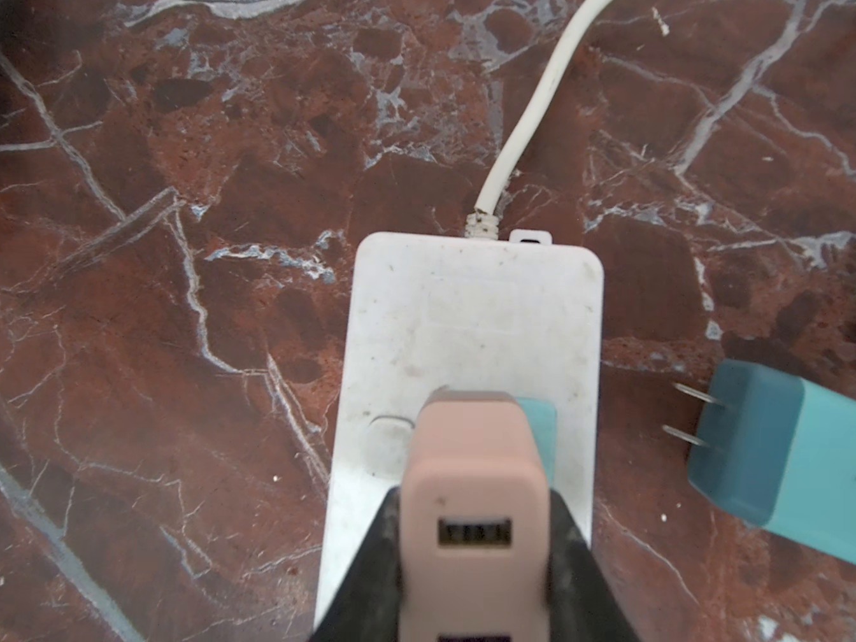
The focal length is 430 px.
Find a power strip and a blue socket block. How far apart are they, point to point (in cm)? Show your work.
Power strip: pixel (472, 314), depth ≈ 12.7 cm
Blue socket block: pixel (804, 460), depth ≈ 12.0 cm
Difference in the image plane ≈ 10.0 cm
Depth difference = 12.7 - 12.0 = 0.7 cm
Straight-line distance = sqrt(difference in the image plane^2 + depth difference^2) = sqrt(10.0^2 + 0.7^2) = 10.0 cm
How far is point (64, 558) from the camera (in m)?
0.167
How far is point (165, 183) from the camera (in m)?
0.184
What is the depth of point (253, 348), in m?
0.170
